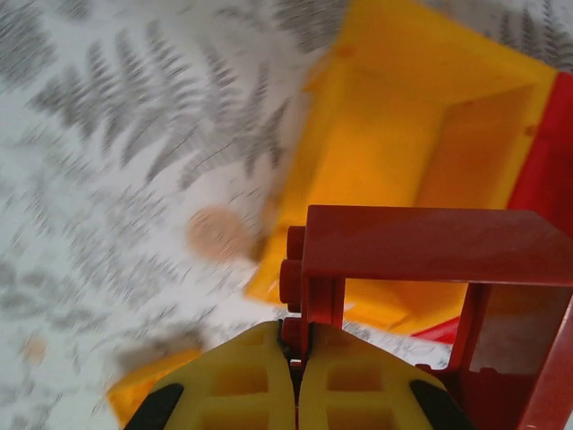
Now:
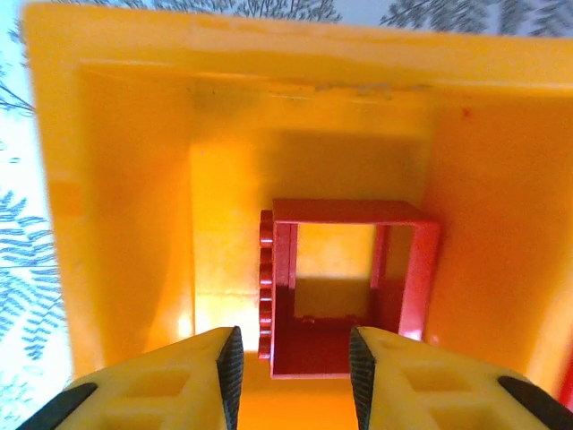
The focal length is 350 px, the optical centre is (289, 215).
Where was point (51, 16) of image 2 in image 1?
out of view
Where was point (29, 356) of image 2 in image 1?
[180, 185]
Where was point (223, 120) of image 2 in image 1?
[368, 77]
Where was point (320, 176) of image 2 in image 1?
[405, 127]
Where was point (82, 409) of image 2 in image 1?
on the gripper
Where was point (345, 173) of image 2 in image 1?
[418, 130]
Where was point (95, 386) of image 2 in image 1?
on the gripper
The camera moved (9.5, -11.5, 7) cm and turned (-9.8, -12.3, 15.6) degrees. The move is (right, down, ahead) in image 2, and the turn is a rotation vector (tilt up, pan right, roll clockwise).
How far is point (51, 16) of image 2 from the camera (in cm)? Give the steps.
Same point in image 1: out of view, so can't triangulate
Estimated depth ≈ 5.8 cm
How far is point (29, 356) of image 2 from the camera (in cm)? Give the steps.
Same point in image 1: (180, 185)
Lens distortion: small
Without the rotation = (180, 185) rotated by (9.8, 12.3, -15.6) degrees = (244, 147)
Disparity in x = 244 − 29 = 215 px
Pixels from centre = 244 − 289 = -45 px
Depth = (focal length × move right − pixels from centre × move ahead) ÷ disparity = (350 × 9.5 − (-45) × 7) ÷ 215 = (3325 − (-315)) ÷ 215 = 3640 ÷ 215 = 16.9 cm
